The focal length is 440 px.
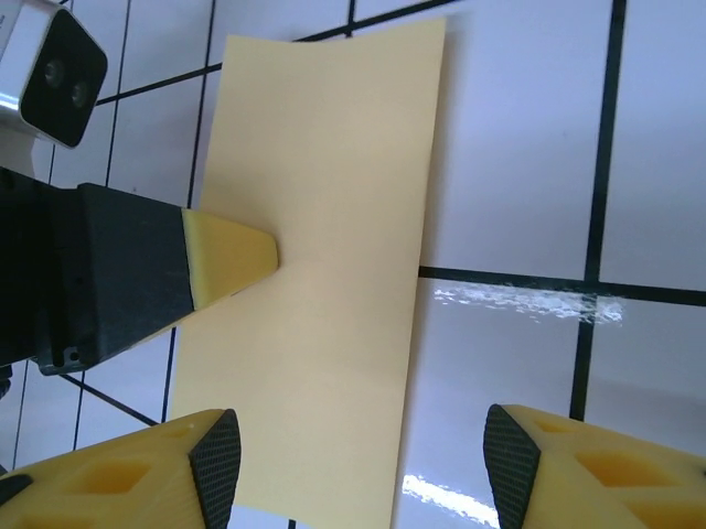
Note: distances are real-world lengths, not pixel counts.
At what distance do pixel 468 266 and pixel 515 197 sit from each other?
0.087 feet

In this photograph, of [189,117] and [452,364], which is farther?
[189,117]

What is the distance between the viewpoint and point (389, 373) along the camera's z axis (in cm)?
15.9

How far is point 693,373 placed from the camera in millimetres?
109

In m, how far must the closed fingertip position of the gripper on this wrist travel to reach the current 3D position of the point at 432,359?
0.063

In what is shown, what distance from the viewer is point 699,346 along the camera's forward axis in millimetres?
109

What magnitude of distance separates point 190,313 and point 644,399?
0.139 m

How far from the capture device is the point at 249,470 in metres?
0.196

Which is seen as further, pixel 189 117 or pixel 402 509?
pixel 189 117

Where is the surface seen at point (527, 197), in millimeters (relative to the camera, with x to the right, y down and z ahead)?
(55, -22, 136)

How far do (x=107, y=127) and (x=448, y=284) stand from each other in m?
0.279

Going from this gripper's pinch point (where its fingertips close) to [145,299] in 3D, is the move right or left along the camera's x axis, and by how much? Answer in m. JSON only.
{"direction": "left", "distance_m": 0.072}

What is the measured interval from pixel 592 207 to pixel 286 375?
0.437 feet

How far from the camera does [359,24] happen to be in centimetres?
18.0

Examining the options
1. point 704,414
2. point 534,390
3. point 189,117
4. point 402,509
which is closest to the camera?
point 704,414

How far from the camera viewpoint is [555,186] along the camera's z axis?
13.1 centimetres

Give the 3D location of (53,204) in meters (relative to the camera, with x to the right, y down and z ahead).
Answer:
(-0.102, -0.022, 0.147)

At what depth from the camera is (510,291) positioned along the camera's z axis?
0.137 m

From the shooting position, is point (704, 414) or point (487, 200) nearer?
point (704, 414)

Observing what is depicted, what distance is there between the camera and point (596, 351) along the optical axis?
0.122m

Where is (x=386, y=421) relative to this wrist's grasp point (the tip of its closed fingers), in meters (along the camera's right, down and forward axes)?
(0.010, 0.021, 0.066)

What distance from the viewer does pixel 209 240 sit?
15.2cm

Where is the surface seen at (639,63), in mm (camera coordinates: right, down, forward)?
(81, -58, 121)

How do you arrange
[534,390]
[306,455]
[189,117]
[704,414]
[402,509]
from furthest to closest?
[189,117], [306,455], [402,509], [534,390], [704,414]

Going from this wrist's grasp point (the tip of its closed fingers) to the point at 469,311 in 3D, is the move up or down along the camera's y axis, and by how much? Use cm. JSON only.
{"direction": "up", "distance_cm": 2.0}

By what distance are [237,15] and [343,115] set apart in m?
0.102

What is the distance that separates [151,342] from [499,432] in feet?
0.724
